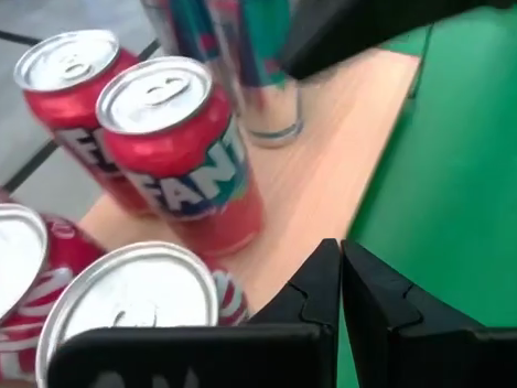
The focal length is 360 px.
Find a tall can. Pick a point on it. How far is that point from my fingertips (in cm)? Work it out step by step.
Where the fingertips would meet: at (338, 255), depth ≈ 11.0 cm
Tall can: at (175, 146), depth ≈ 16.2 cm
Ahead = object depth - fingertip depth = 16.2 - 11.0 = 5.2 cm
Right of the fingertips ≈ -6.9 cm
Down from the fingertips ≈ -4.0 cm
Distance = sqrt(ahead^2 + right^2 + down^2) = sqrt(5.2^2 + (-6.9)^2 + (-4.0)^2) = 9.5 cm
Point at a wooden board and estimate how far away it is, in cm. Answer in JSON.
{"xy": [313, 173], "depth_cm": 28.6}
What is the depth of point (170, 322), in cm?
10.7
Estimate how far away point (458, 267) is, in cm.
28.3
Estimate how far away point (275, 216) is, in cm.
26.2
